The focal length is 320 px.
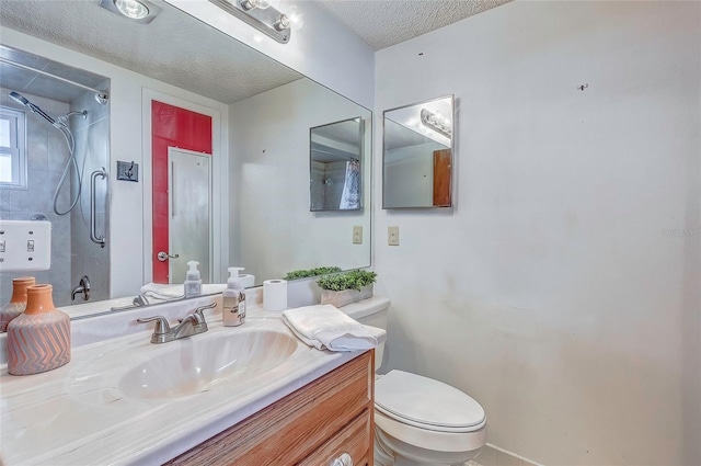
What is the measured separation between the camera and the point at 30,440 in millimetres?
460

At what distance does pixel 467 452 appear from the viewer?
101cm

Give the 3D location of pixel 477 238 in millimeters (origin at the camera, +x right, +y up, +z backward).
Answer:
(589, -25, -1475)

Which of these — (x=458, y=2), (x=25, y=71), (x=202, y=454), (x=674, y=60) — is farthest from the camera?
(x=458, y=2)

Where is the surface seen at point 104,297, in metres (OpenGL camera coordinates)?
(-0.68, -0.18, -0.87)

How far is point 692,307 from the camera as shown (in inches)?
42.3

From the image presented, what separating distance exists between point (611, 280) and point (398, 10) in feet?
4.71

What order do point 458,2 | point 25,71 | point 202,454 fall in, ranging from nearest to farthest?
point 202,454, point 25,71, point 458,2

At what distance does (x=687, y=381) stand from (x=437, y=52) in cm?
166

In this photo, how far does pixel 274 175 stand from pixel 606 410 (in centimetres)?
161

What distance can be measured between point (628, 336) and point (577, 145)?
0.74m

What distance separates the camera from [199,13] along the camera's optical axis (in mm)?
1047

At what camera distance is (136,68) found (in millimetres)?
941

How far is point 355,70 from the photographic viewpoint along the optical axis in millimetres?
1676

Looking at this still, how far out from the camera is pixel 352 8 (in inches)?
56.6

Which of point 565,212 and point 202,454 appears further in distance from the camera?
point 565,212

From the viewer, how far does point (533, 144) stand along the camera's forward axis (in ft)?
4.39

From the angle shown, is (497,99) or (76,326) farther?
(497,99)

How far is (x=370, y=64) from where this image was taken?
1.77 meters

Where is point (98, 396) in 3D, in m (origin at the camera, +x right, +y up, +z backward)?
(-0.47, -0.30, -0.59)

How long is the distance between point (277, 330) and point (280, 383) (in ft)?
1.10

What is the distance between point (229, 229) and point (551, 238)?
1.28 metres

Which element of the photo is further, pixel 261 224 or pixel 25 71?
pixel 261 224
